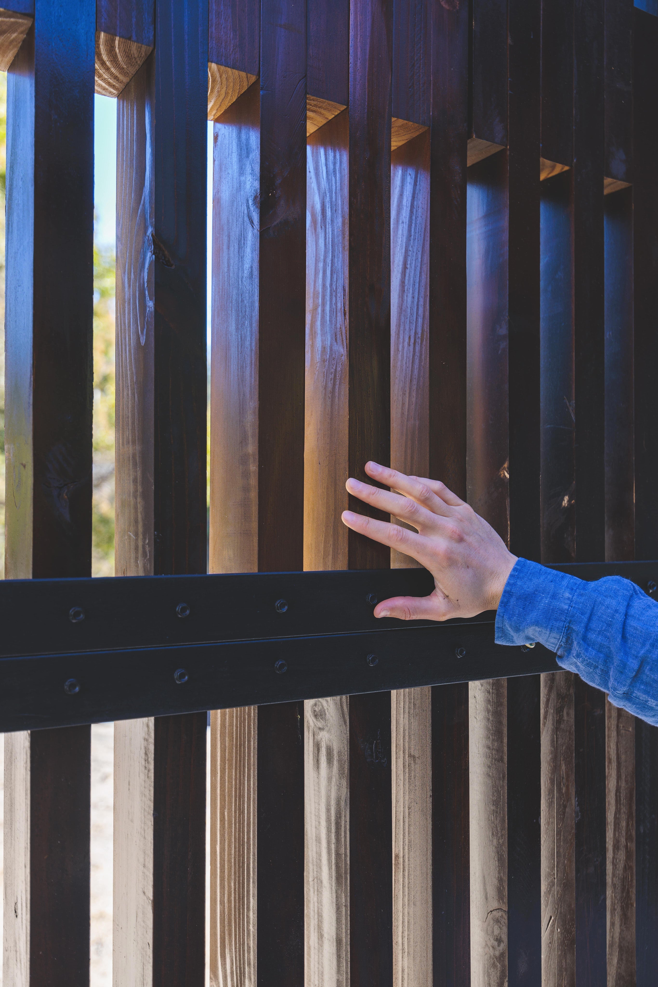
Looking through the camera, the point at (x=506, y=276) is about 113 centimeters away.
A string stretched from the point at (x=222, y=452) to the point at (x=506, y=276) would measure 42 centimeters.
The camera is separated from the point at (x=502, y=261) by 114 centimeters.
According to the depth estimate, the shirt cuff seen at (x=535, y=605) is 93 centimeters from the camera.
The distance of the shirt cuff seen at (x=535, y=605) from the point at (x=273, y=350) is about 37 centimeters.
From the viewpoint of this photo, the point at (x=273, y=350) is 95 centimeters away.
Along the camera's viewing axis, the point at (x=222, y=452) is 100 centimeters out.
